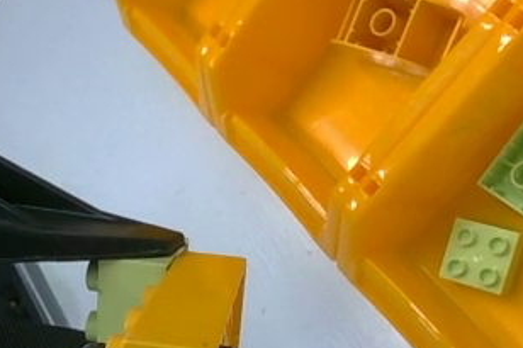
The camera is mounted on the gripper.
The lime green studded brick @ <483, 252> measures 3.2 centimeters across.
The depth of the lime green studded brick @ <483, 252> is 32.6 centimeters.
